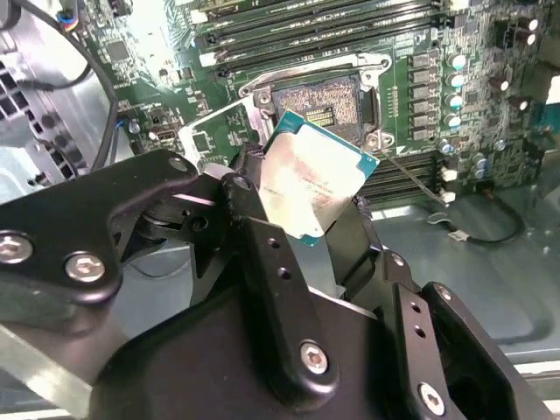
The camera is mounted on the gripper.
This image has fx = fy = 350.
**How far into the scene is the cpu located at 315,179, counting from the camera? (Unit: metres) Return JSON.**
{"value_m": 0.143}

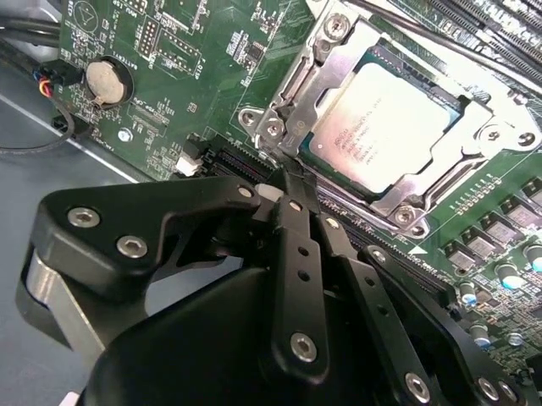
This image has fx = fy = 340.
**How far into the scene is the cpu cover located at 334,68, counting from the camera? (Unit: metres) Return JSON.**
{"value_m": 0.124}

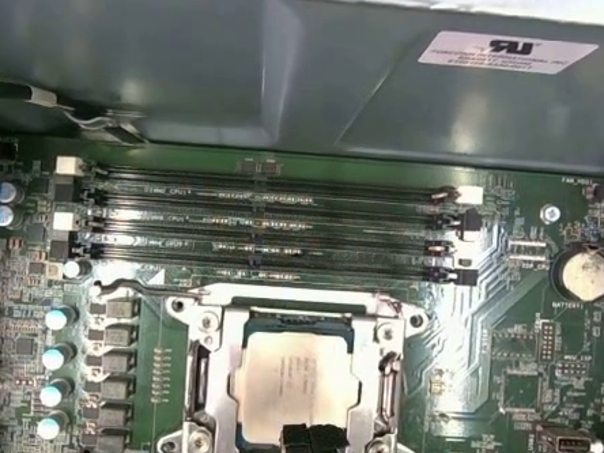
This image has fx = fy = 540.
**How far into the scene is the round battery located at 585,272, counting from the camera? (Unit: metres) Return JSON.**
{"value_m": 0.217}

